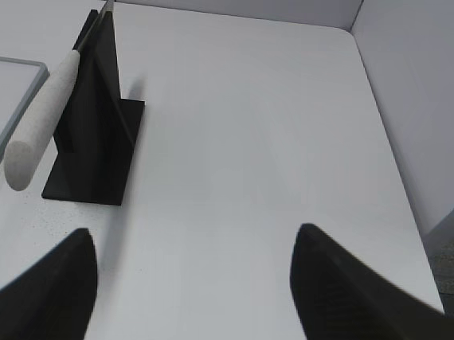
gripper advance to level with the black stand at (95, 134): 26.1 centimetres.
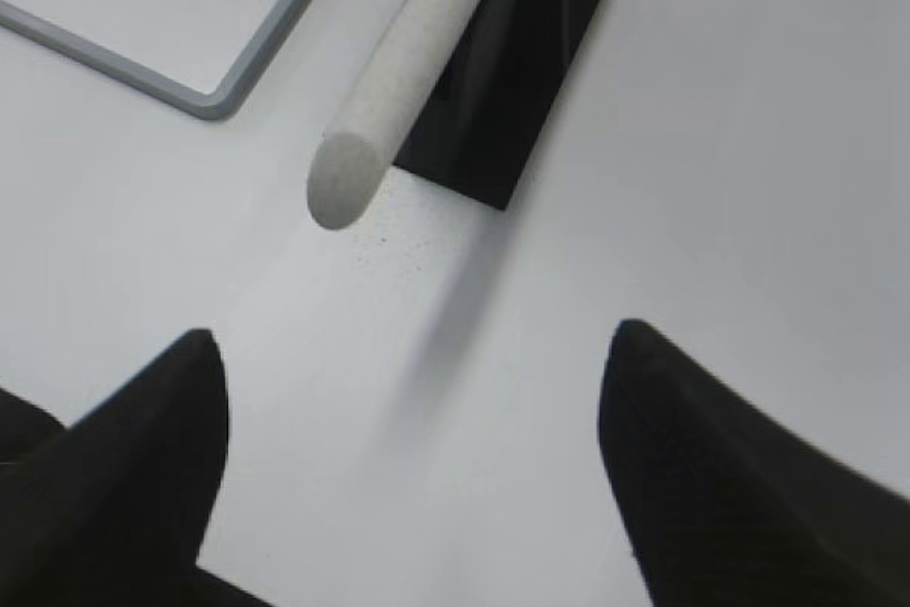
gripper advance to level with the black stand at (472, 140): 23.5 centimetres.
